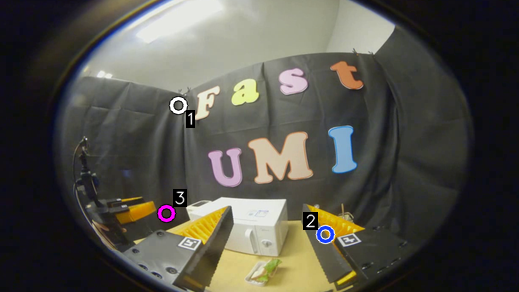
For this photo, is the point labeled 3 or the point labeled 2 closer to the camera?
The point labeled 2.
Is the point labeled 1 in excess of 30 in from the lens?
Yes.
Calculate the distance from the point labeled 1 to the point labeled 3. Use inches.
Approx. 43.2 in.
